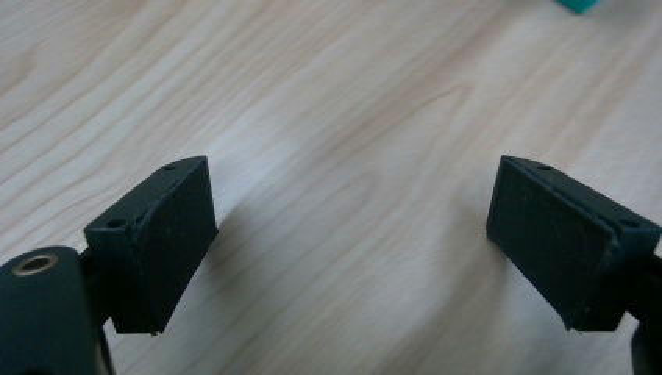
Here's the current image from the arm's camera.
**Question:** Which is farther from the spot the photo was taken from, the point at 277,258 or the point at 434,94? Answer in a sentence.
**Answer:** Between the point at 277,258 and the point at 434,94, the one lying at greater depth is the point at 434,94.

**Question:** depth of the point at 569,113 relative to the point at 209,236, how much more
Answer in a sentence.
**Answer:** Behind the point at 209,236, at a greater camera distance, sits the point at 569,113, by 1.0 in.

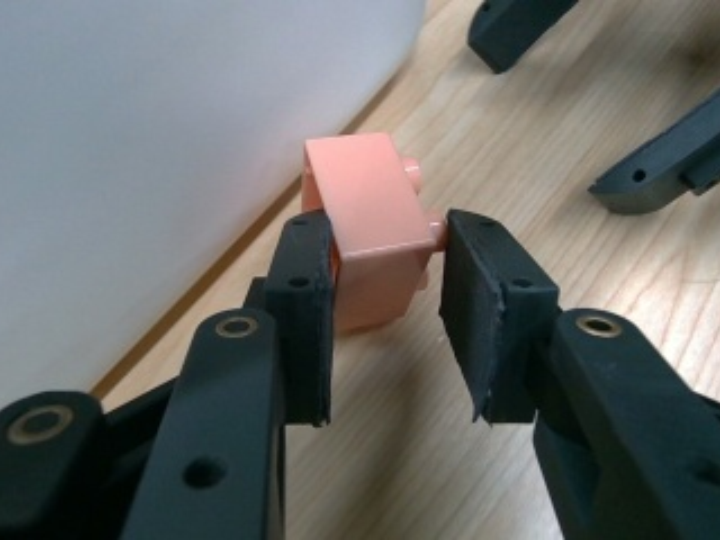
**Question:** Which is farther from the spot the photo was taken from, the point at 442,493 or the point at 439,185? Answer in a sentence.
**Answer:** Between the point at 442,493 and the point at 439,185, the one lying at greater depth is the point at 439,185.

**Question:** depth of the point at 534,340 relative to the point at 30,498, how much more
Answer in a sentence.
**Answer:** Behind the point at 30,498, at a greater camera distance, sits the point at 534,340, by 1.2 in.

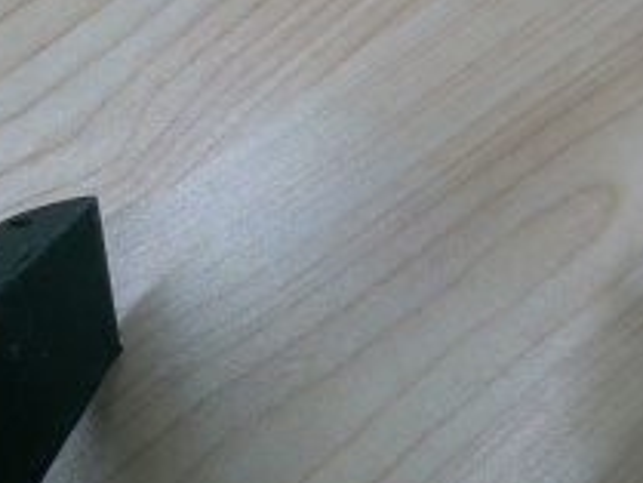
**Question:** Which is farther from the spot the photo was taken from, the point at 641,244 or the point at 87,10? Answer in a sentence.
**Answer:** Between the point at 641,244 and the point at 87,10, the one lying at greater depth is the point at 87,10.

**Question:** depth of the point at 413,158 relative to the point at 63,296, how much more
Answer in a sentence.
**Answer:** Behind the point at 63,296, at a greater camera distance, sits the point at 413,158, by 1.5 in.

